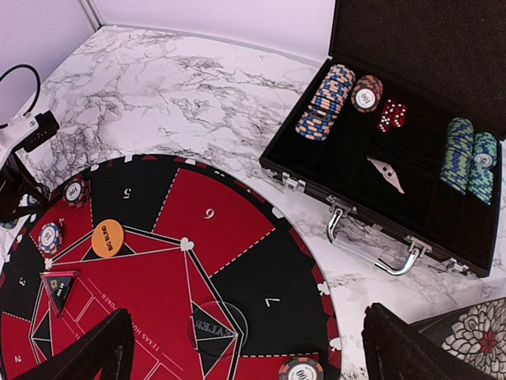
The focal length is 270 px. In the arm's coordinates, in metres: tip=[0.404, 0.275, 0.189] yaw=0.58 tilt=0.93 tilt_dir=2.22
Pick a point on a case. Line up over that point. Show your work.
Case: at (436, 53)
Spot straight below the gripper: (264, 321)
Offset right in the picture ≈ 0.238 m
Offset up in the picture ≈ 0.270 m
Picture right, in the arm's axes = (cos(yaw), sin(yaw)) = (cos(0.58), sin(0.58)) = (0.836, 0.548)
Picture up, in the arm's axes = (-sin(yaw), cos(yaw)) = (-0.548, 0.836)
Move = offset right · picture right + offset up · picture up = 0.238 · (0.836, 0.548) + 0.270 · (-0.548, 0.836) = (0.051, 0.356) m
Goal = tip + move = (0.404, 0.275) + (0.051, 0.356) = (0.455, 0.631) m
Length of the move = √(0.051² + 0.356²) = 0.360 m
Lined up before the move (within 0.02 m)? 0.360 ≥ 0.02, so no
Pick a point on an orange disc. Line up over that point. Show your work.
Orange disc: at (107, 237)
Spot straight below the gripper: (264, 321)
Offset right in the picture ≈ -0.188 m
Offset up in the picture ≈ 0.091 m
Picture right, in the arm's axes = (cos(yaw), sin(yaw)) = (cos(0.58), sin(0.58)) = (0.836, 0.548)
Picture up, in the arm's axes = (-sin(yaw), cos(yaw)) = (-0.548, 0.836)
Move = offset right · picture right + offset up · picture up = -0.188 · (0.836, 0.548) + 0.091 · (-0.548, 0.836) = (-0.207, -0.027) m
Goal = tip + move = (0.404, 0.275) + (-0.207, -0.027) = (0.197, 0.248) m
Length of the move = √((-0.207)² + (-0.027)²) = 0.209 m
Lined up before the move (within 0.02 m)? 0.209 ≥ 0.02, so no
